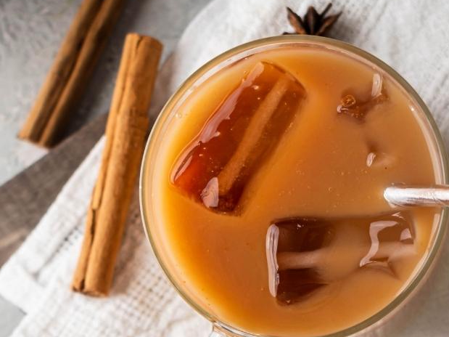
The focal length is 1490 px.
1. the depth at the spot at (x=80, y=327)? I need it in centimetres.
45.4 cm
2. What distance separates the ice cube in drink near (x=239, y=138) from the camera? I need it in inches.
15.9 in
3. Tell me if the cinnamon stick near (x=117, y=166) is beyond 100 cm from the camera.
No
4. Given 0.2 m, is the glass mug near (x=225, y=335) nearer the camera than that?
No
